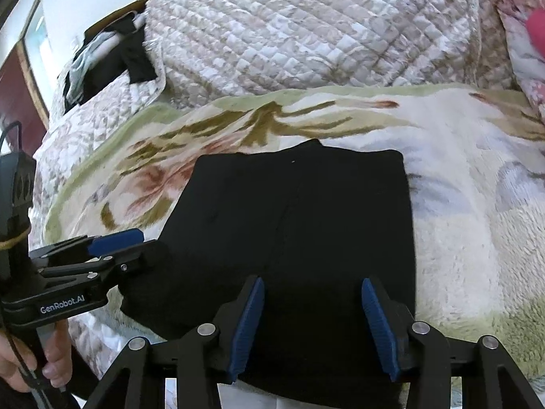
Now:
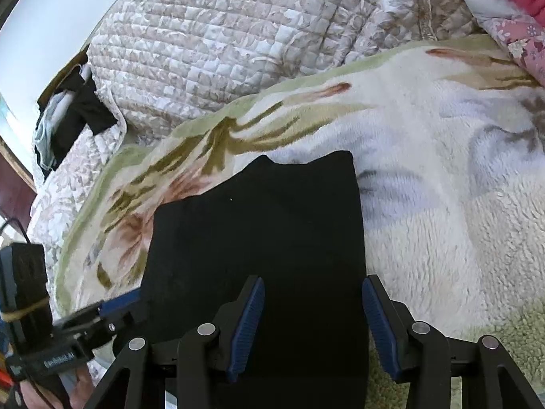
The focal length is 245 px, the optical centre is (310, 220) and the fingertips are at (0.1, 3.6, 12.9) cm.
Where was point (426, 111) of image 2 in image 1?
[465, 140]
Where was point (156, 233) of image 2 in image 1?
[194, 179]
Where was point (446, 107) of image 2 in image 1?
[483, 140]
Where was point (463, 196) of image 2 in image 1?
[490, 211]
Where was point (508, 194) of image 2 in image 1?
[527, 212]
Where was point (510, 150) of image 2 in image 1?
[531, 182]
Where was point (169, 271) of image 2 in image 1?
[198, 221]
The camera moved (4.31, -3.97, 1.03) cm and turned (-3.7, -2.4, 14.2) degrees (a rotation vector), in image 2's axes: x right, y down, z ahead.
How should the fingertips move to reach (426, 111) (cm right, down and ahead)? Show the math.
In image 1: (465, 140)
Lens distortion: too large to triangulate
Estimated depth ≈ 20.3 cm
Right of the camera ≈ 11.2 cm
Down from the camera ≈ -10.6 cm
From the fingertips = (right, down, depth) - fingertips = (11.2, -10.6, 20.3) - (0.1, 3.6, 12.9) = (11.1, -14.2, 7.4) cm
Would closing now pinch that exact spot? no
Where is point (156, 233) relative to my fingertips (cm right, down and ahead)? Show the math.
In image 1: (194, 179)
Lens distortion: too large to triangulate
Estimated depth ≈ 21.4 cm
Right of the camera ≈ -15.8 cm
Down from the camera ≈ 1.3 cm
From the fingertips = (right, down, depth) - fingertips = (-15.8, 1.3, 21.4) - (0.1, 3.6, 12.9) = (-15.9, -2.3, 8.5) cm
Would closing now pinch that exact spot? no
